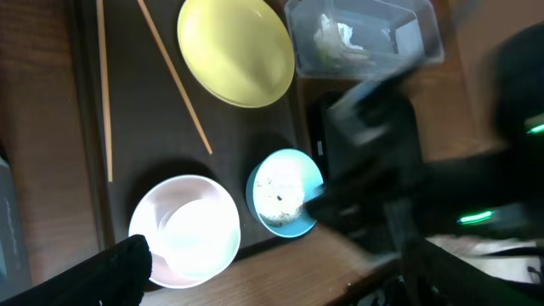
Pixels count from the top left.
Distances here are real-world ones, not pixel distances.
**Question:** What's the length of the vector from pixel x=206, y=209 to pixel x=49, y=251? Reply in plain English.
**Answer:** That's roughly 0.158 m.

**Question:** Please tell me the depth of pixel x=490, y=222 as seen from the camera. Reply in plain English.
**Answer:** Roughly 0.160 m.

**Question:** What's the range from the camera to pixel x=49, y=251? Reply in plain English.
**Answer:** 0.272 m from the camera.

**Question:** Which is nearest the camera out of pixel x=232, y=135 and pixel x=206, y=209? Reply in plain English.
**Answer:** Closer: pixel x=206, y=209

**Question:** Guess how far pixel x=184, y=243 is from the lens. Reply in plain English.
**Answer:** Around 0.335 m.

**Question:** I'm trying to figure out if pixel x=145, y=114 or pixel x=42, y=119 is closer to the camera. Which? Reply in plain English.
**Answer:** Looks like pixel x=42, y=119.

